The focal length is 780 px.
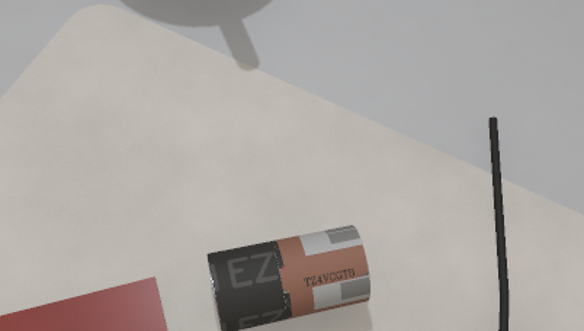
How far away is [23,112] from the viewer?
1.248 feet

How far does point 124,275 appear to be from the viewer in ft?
1.126

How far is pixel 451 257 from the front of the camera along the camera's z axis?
0.350 m

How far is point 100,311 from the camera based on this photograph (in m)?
0.333

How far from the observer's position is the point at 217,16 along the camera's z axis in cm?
41.3

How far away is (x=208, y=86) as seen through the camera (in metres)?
0.391

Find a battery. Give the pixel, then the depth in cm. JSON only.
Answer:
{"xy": [289, 278], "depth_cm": 31.0}

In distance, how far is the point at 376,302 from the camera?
0.339 m

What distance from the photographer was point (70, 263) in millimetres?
345
